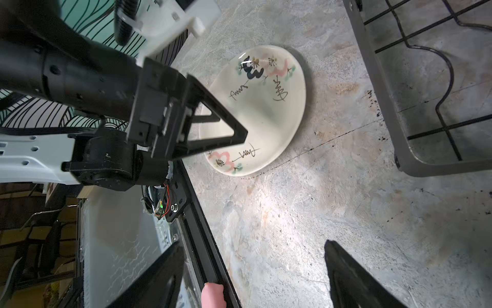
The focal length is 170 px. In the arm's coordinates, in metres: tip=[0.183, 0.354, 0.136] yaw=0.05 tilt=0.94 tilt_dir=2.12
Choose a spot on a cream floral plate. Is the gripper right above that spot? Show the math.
Cream floral plate: at (266, 114)
Going straight down, the gripper lands at: (313, 230)
Offset right in the picture ≈ -0.051 m
Offset up in the picture ≈ 0.153 m
Picture right, in the arm's axes = (cos(yaw), sin(yaw)) = (cos(0.05), sin(0.05)) = (0.999, 0.050)
Picture up, in the arm's axes = (-sin(yaw), cos(yaw)) = (-0.050, 0.999)
Move = offset right × picture right + offset up × picture up = -0.051 × (0.999, 0.050) + 0.153 × (-0.050, 0.999) = (-0.059, 0.150) m
Goal = tip + move = (0.183, 0.354) + (-0.059, 0.150) = (0.124, 0.504) m
Distance to move = √((-0.059)² + 0.150²) = 0.161 m
Lined up (within 0.02 m)? 0.161 ≥ 0.02, so no
